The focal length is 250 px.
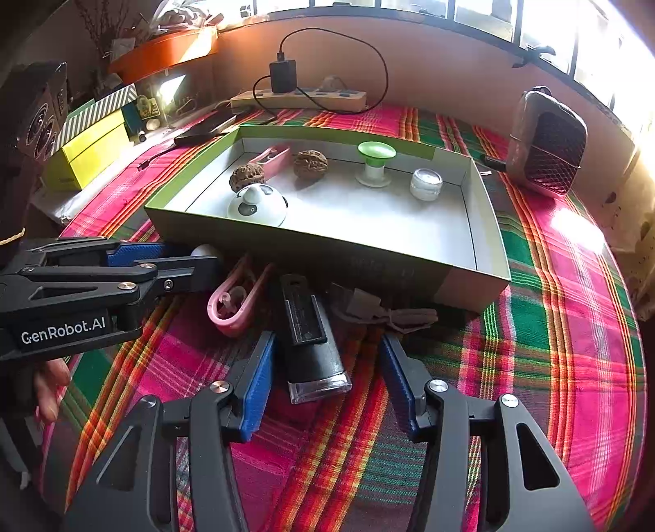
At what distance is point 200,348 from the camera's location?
0.407 ft

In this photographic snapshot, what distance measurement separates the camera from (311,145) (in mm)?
230

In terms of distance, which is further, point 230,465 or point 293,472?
point 293,472

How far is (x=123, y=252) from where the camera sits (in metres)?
0.114

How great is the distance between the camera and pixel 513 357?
11.6 centimetres

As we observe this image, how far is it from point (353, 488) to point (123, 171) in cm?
46.2

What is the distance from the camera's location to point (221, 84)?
18.26 inches

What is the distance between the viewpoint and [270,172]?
21.3 centimetres

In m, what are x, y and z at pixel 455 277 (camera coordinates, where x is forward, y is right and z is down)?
(0.117, 0.066, 0.001)

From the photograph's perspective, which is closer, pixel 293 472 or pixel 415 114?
pixel 293 472

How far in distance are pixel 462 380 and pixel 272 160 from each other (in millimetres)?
222

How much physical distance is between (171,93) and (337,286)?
57.0 centimetres

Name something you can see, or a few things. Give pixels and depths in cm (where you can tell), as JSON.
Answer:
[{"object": "small white knob", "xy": [207, 250]}, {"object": "pink clip", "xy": [233, 303], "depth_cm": 13.1}, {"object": "mesh-fronted appliance", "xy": [549, 143]}]

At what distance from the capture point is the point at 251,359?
91mm

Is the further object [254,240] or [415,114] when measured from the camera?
[415,114]

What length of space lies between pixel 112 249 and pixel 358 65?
52.6 centimetres

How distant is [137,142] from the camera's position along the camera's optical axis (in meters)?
0.362

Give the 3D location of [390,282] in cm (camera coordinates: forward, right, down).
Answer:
(13.4, 3.5, 0.4)
